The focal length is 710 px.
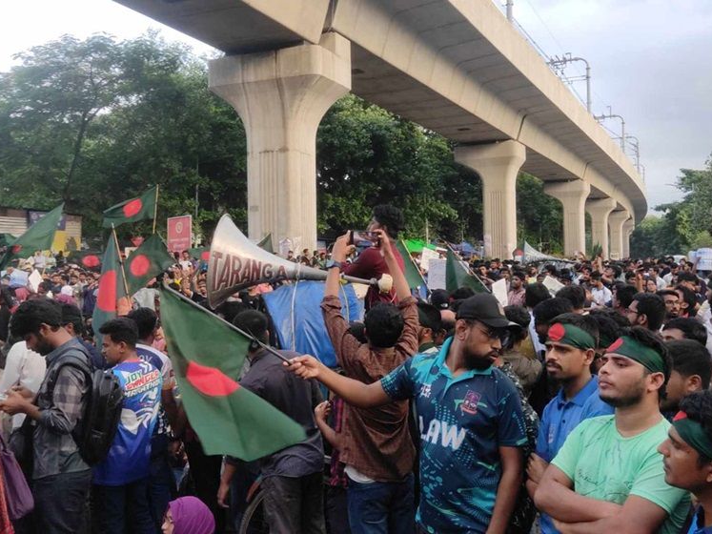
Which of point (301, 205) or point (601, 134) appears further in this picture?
point (601, 134)

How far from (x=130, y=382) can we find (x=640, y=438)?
2.94 metres

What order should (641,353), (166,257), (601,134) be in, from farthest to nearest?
(601,134), (166,257), (641,353)

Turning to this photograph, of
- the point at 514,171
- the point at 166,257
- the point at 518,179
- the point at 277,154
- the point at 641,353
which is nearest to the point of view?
the point at 641,353

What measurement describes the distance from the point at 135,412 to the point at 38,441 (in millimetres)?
539

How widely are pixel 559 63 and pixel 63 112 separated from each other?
26647 millimetres

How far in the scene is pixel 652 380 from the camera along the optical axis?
2.50 m

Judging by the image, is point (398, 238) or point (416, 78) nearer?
point (398, 238)

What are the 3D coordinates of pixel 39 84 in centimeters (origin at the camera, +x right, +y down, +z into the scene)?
(-1224, -707, 2806)

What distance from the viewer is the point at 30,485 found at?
4.00 m

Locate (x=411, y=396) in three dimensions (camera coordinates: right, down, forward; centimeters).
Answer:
(26, 60, 329)

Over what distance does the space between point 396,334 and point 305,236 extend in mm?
11587

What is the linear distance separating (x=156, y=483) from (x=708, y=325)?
4358mm

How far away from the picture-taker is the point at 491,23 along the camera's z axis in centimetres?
1743

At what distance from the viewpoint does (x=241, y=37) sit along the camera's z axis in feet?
46.2

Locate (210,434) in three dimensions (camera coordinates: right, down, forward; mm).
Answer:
(-631, 726, 3114)

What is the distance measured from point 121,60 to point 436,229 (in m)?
17.3

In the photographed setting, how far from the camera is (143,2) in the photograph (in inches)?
478

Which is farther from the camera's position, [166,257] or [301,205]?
[301,205]

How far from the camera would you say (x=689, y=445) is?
79.7 inches

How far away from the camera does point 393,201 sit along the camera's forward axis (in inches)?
1264

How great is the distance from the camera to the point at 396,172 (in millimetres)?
31611

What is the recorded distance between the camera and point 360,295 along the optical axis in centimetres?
677
